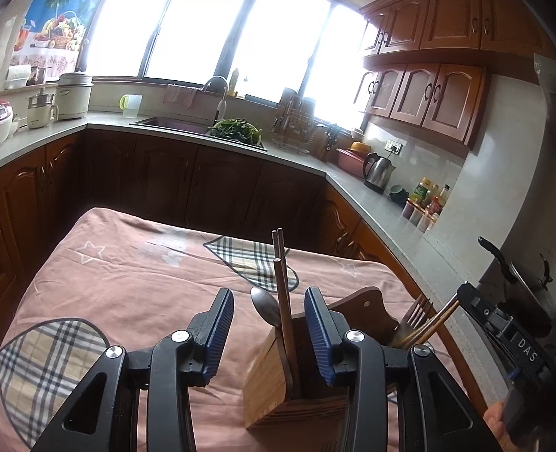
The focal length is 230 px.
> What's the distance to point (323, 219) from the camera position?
approx. 119.1 cm
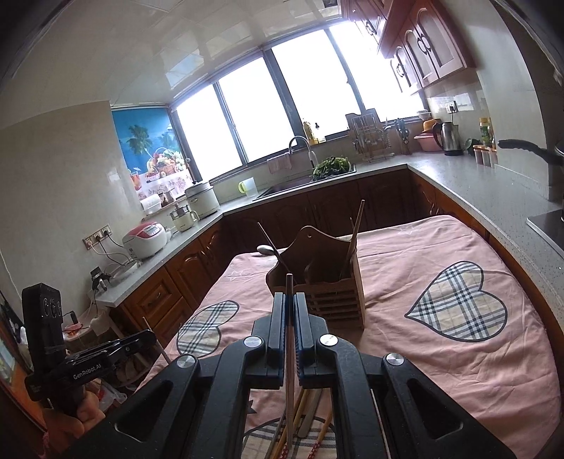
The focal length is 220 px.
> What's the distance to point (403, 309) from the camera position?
approx. 34.6 cm
